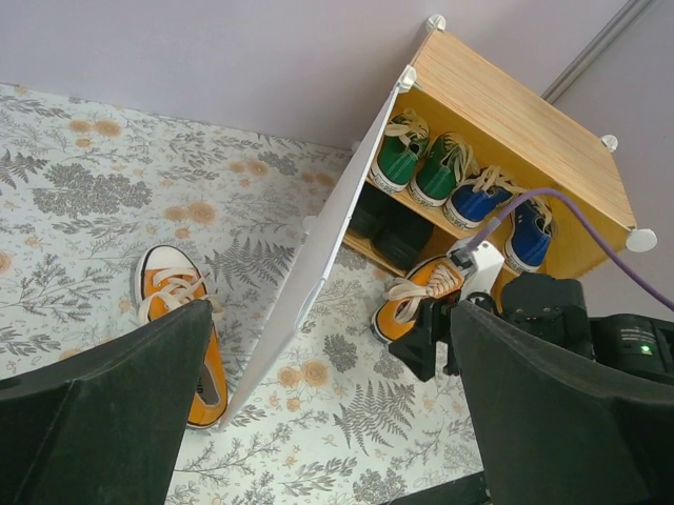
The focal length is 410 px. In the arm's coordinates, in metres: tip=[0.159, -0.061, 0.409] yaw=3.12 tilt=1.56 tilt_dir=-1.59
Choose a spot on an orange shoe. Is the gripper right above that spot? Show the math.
Orange shoe: pixel (170, 281)
Going straight down, the gripper lands at: (168, 493)
Offset right in the picture ≈ -0.061 m
Offset up in the picture ≈ 0.225 m
Picture right, in the arm's axes = (cos(yaw), sin(yaw)) = (cos(3.12), sin(3.12)) = (-1.000, 0.022)
Picture up, in the arm's axes = (-sin(yaw), cos(yaw)) = (-0.022, -1.000)
Move = offset right · picture right + offset up · picture up = -0.061 · (-1.000, 0.022) + 0.225 · (-0.022, -1.000) = (0.056, -0.226) m
Goal = tip + move = (0.159, -0.061) + (0.056, -0.226) = (0.215, -0.287) m
Length of the move = √(0.056² + (-0.226)²) = 0.233 m
Lined up (within 0.02 m)? 0.233 ≥ 0.02, so no
